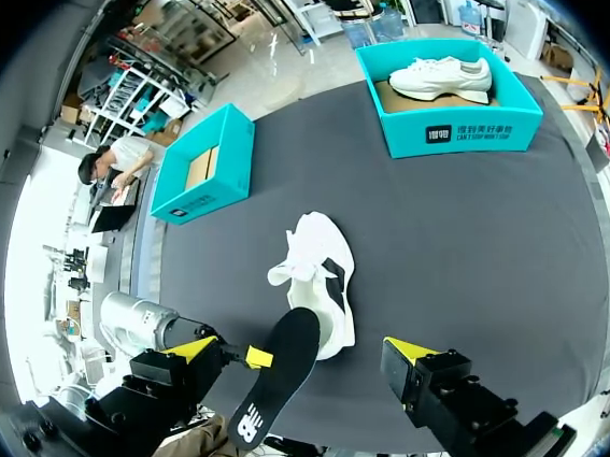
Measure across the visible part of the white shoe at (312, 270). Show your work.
Actual size ~ 24.6 cm
Opposite edges: (288, 230), (354, 337)
Apparent size = sqrt((354 - 288)**2 + (337 - 230)**2) = 126 px
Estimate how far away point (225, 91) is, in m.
2.36
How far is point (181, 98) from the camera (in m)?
2.35
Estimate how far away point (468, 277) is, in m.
0.34
